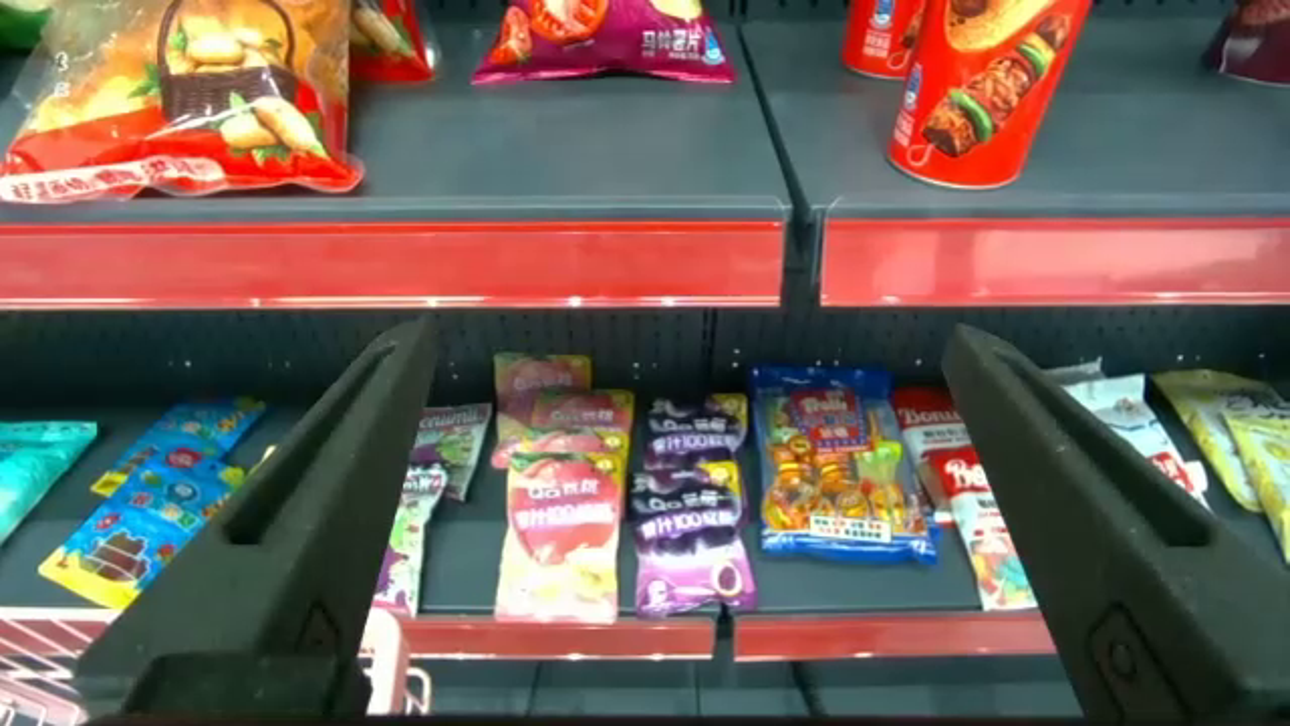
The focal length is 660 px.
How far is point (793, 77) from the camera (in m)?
0.434
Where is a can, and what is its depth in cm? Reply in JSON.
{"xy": [996, 43], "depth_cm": 28.3}
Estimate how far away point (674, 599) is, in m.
0.594
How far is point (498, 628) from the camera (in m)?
0.604
